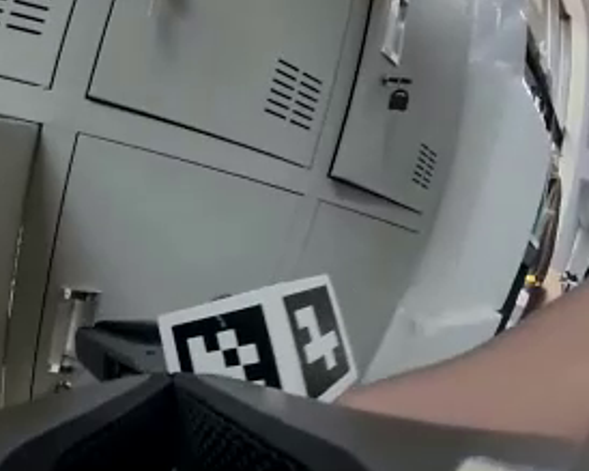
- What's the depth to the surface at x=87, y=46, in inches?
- approximately 8.0 in
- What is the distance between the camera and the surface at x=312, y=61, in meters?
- approximately 0.352 m
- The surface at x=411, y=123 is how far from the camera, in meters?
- approximately 0.490 m
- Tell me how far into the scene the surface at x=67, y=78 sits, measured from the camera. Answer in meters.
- approximately 0.200 m
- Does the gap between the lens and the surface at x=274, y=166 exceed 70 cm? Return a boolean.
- false
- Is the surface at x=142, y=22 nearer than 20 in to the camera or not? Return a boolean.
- true
